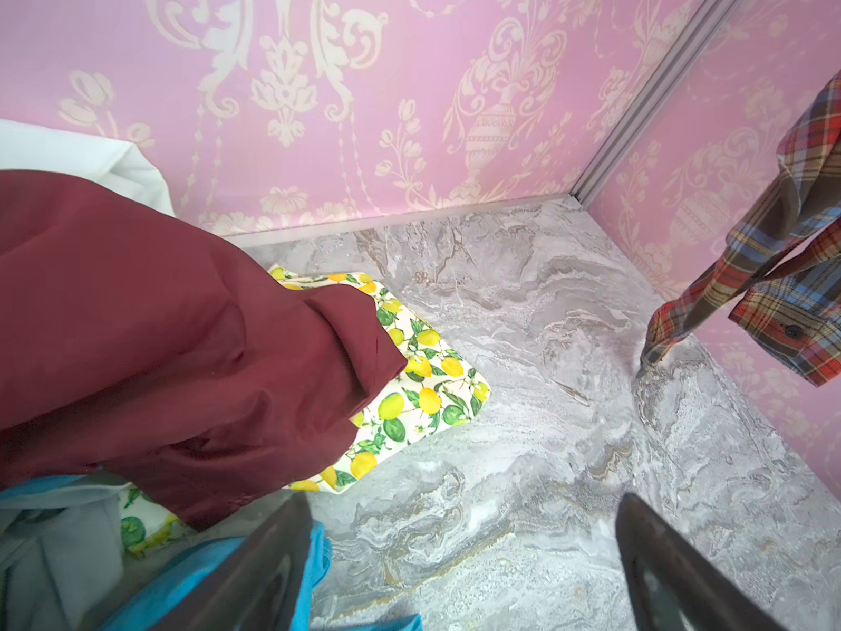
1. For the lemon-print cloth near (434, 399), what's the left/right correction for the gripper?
Left: 1.0 inches
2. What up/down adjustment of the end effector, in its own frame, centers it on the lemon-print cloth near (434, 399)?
Down: 5.0 inches
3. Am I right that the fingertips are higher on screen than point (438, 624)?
Yes
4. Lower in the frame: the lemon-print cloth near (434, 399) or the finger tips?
The finger tips
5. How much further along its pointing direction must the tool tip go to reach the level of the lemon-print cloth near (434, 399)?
Approx. 7.8 inches
